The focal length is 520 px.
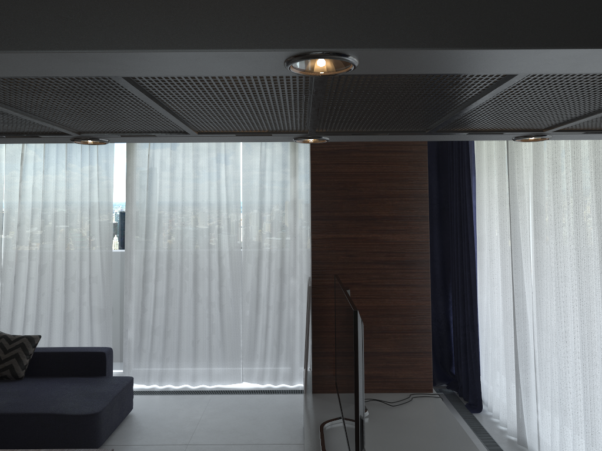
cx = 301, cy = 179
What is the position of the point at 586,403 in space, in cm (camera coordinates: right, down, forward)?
(155, 122, 282)

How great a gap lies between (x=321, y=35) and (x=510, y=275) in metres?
4.00

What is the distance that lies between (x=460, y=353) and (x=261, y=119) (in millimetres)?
4698

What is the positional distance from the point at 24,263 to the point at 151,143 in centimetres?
176

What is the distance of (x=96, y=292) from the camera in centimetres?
517

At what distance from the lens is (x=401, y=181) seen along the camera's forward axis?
350 centimetres

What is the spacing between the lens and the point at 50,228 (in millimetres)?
5229

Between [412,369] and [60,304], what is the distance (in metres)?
3.61

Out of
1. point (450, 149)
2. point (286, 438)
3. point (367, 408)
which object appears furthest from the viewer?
point (450, 149)

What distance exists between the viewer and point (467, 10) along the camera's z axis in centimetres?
34

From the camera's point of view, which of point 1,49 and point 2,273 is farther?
point 2,273

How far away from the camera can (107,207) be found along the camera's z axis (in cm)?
522

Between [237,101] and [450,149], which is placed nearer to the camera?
[237,101]

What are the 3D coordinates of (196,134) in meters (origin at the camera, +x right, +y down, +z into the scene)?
(-0.14, -0.06, 0.71)

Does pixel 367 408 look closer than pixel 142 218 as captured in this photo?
Yes

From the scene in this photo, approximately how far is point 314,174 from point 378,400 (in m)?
1.48

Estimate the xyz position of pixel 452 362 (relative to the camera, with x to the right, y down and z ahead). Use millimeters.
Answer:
(1474, 1782, 5055)

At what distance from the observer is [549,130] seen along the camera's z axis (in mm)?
691

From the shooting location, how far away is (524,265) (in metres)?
3.63

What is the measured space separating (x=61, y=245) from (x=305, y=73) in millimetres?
5466

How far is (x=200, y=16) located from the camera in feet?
1.13

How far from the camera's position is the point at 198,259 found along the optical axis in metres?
5.11

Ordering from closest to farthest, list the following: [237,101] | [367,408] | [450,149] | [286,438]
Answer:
1. [237,101]
2. [367,408]
3. [286,438]
4. [450,149]
